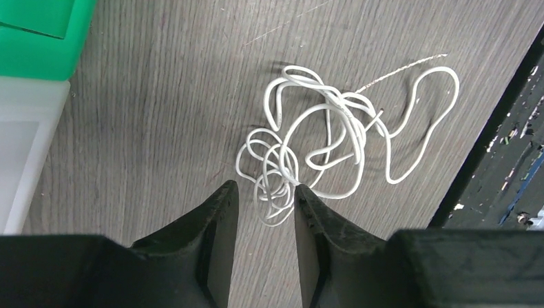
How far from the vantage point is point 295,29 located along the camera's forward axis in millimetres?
150

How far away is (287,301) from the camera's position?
247 millimetres

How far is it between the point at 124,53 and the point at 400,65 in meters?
0.149

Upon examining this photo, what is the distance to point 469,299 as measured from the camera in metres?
0.030

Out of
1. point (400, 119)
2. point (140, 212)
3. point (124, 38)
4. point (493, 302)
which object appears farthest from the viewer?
point (400, 119)

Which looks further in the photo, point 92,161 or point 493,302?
point 92,161

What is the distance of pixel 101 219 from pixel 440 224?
0.260m

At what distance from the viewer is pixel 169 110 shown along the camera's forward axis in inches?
5.98

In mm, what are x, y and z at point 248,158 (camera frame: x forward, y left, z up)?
(177, 14, -3)

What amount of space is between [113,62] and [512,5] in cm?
22.6

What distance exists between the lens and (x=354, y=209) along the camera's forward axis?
0.718ft

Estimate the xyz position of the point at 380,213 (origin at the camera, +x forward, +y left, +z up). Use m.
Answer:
(0.228, -0.083, -0.045)

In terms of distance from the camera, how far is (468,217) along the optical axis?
259 millimetres

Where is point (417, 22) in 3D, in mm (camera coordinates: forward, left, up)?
(166, -82, 74)

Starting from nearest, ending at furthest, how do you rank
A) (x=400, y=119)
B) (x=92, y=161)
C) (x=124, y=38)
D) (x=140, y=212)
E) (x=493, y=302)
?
(x=493, y=302) < (x=124, y=38) < (x=92, y=161) < (x=140, y=212) < (x=400, y=119)

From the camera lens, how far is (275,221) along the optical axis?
0.669ft

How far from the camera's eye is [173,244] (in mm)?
73

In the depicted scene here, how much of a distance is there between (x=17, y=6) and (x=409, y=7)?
171mm

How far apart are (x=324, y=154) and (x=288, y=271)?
0.101 m

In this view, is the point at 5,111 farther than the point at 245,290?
No

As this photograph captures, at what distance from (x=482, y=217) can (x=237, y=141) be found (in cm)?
23.6

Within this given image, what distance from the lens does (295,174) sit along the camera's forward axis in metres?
0.189
